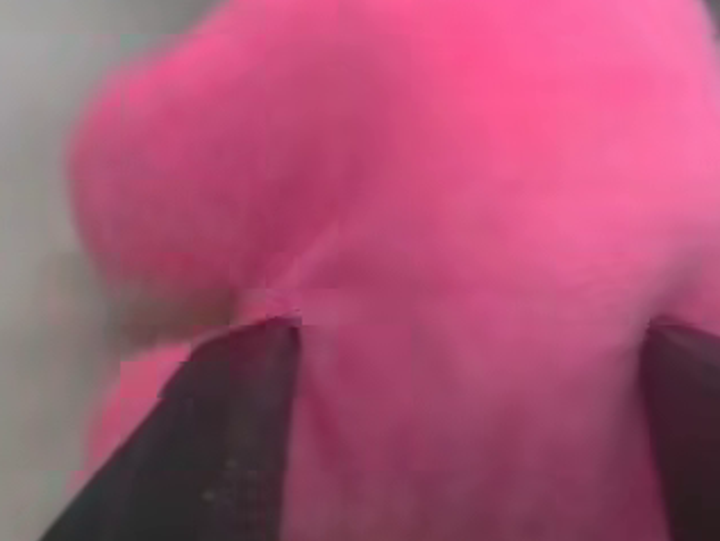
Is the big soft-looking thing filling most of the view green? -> No, the big soft-looking thing is pink.
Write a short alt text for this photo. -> Blurry close-up between dark gripper fingers
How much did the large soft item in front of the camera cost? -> Can't tell from the photo
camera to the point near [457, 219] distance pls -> 8.9 centimetres.
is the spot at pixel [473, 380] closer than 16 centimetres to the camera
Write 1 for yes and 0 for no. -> 1
